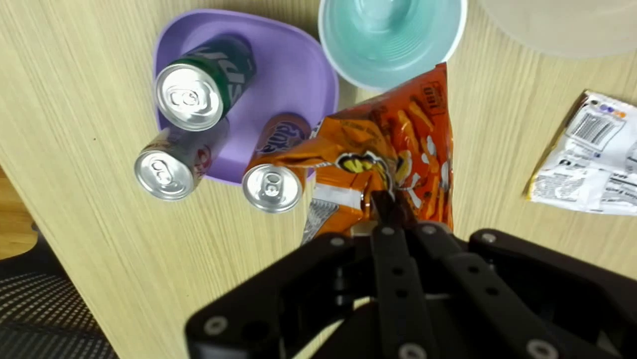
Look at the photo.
Question: Between the green can at (189, 97) and the bag at (428, 144), which is at greater depth?
(A) the green can
(B) the bag
Answer: (A)

Question: Find the real distance, not the image one, between the bag at (428, 144) and the purple tray at (285, 75).
(A) 6.3 inches
(B) 4.2 inches
(C) 2.8 inches
(D) 9.4 inches
Answer: (D)

Question: Looking at this photo, would you say the spot at pixel (371, 152) is nearer to the camera than the silver can at (164, 174)?
(A) Yes
(B) No
Answer: (A)

Question: Need depth of the purple tray at (285, 75) from the camera.
(A) 29.1 inches
(B) 7.6 inches
(C) 14.8 inches
Answer: (C)

Question: In terms of distance to the camera, which is greater: the spot at pixel (230, 92) or the spot at pixel (347, 300)?
(A) the spot at pixel (230, 92)
(B) the spot at pixel (347, 300)
Answer: (A)

Question: how far the silver can at (164, 174) from the green can at (189, 97)
(A) 2.8 inches
(B) 1.8 inches
(C) 4.2 inches
(D) 6.4 inches
Answer: (A)

Question: From where this photo was taken, how far away is the orange can at (272, 187)?
(A) 6.0 inches
(B) 12.5 inches
Answer: (B)

Question: Is the spot at pixel (424, 212) nearer than 10 inches to the camera or not?
(A) No
(B) Yes
Answer: (B)

